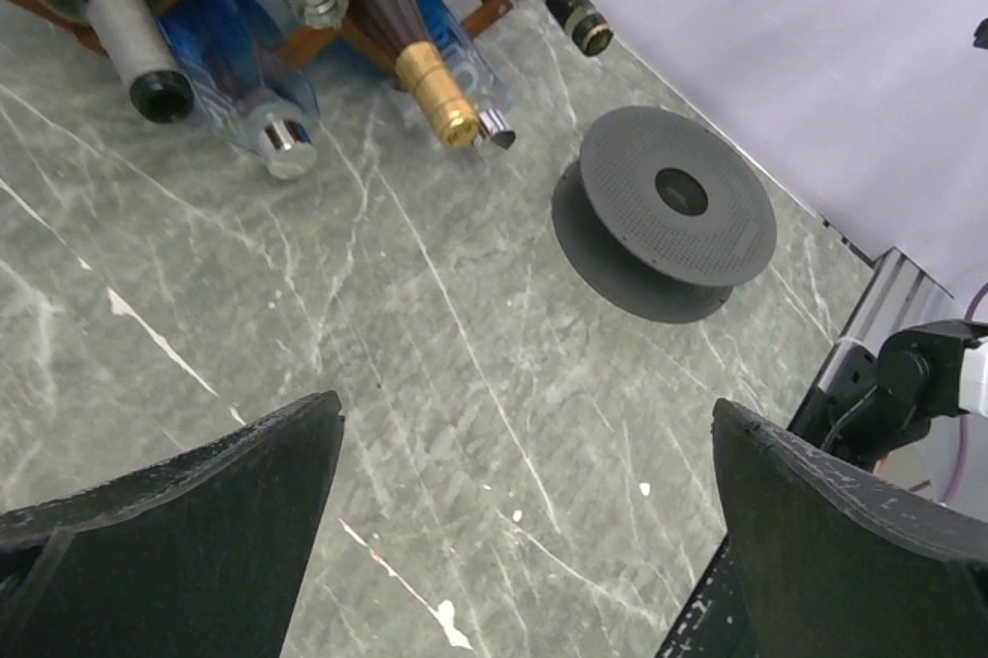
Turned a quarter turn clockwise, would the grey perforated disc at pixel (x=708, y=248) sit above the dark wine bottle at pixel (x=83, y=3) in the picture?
no

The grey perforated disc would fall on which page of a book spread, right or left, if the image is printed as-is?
right

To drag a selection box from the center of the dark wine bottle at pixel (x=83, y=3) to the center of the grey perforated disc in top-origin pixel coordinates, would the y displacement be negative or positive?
positive

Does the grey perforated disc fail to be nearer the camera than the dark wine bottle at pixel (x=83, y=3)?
yes

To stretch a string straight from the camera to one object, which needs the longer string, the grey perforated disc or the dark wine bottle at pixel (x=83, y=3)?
the grey perforated disc

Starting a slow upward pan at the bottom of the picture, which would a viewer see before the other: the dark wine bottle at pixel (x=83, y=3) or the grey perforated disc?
the grey perforated disc

